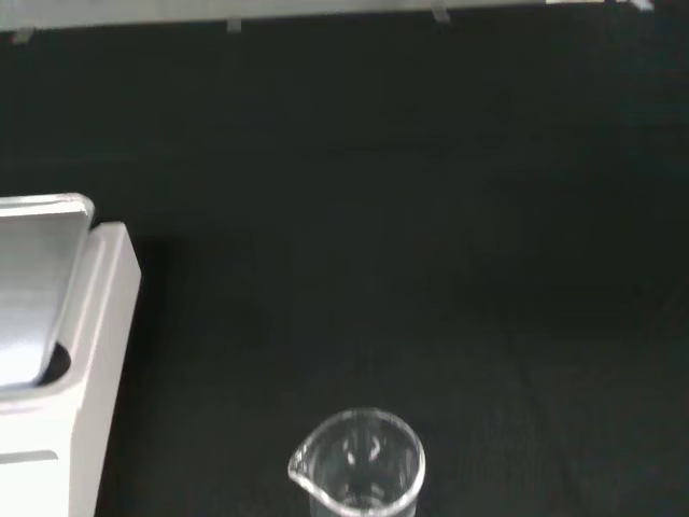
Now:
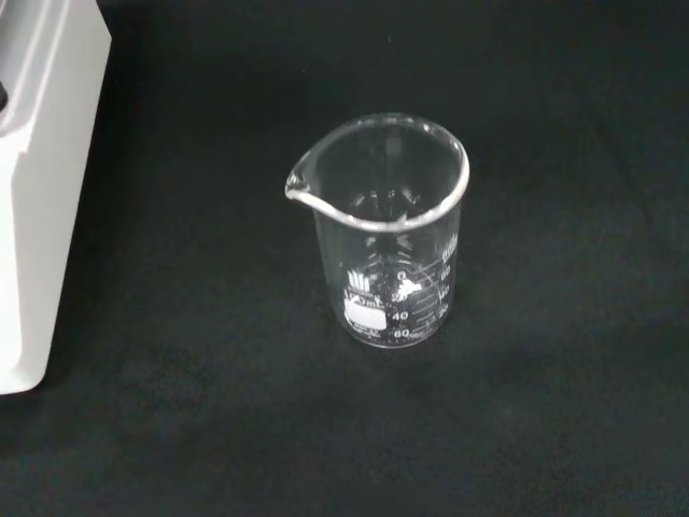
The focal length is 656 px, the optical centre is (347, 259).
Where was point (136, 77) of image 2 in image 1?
[158, 308]
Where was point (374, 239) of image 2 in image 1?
out of view
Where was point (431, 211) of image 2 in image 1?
[395, 503]
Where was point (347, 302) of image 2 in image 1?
out of view
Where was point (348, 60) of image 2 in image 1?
[332, 306]
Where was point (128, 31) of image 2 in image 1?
[153, 263]
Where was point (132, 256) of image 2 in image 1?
[149, 485]
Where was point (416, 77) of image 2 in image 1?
[386, 327]
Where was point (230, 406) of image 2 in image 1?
out of view
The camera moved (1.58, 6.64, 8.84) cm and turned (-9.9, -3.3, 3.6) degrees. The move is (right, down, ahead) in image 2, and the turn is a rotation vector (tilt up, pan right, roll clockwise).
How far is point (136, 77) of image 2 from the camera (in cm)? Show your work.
Match in image 1: (158, 308)
Lens distortion: small
Corrected for the turn = (158, 308) rotated by (9.9, 3.3, -3.6) degrees = (198, 205)
Parallax in y = 205 - 77 = 128 px
Pixels from centre = 205 - 259 = -54 px
Depth = (focal length * move down - pixels from centre * move ahead) / parallax = (656 * 6.64 - (-54) * 8.84) / 128 = (4355.84 - (-477.36)) / 128 = 4833.2 / 128 = 37.8 cm
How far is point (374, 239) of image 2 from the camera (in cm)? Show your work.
Match in image 1: out of view, so can't triangulate
Estimated depth ~ 20.1 cm
